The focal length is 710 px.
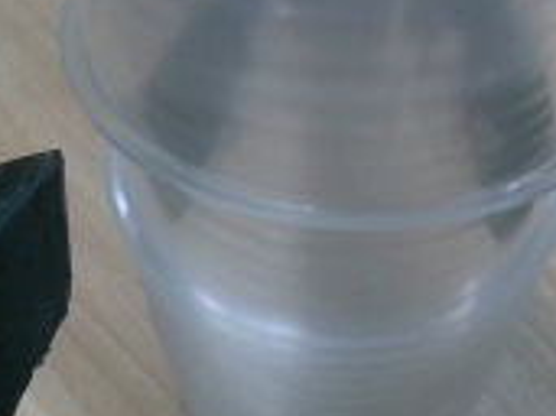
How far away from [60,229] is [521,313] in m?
0.135

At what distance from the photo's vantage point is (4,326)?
0.079 meters

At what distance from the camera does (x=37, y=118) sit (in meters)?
0.234

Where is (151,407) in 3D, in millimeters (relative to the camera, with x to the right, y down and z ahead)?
(-31, 49, 177)

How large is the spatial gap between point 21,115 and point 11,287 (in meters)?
0.170

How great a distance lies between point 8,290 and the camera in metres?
0.079

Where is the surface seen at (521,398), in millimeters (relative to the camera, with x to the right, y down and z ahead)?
(60, 46, 178)

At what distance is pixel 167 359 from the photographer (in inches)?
6.84

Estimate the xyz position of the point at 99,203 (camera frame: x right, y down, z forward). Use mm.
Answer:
(-54, -2, 214)

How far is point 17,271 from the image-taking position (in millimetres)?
82

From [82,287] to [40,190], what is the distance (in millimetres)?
115

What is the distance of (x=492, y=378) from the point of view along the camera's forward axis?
7.03 inches

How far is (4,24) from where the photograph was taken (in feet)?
0.862

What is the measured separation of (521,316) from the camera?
0.189 metres

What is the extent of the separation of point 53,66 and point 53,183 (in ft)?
0.562

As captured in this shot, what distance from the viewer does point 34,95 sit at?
24.0cm
